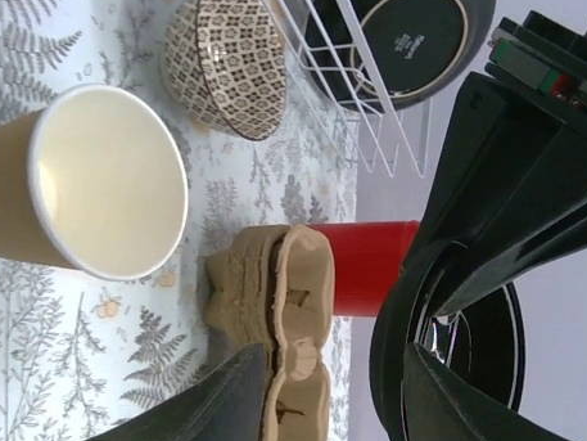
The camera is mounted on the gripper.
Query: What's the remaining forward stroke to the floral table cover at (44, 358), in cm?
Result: approximately 8 cm
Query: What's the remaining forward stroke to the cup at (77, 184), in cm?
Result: approximately 14 cm
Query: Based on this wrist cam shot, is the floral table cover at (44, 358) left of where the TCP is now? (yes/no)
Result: yes
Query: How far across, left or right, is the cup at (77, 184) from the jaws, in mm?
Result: left 145 mm
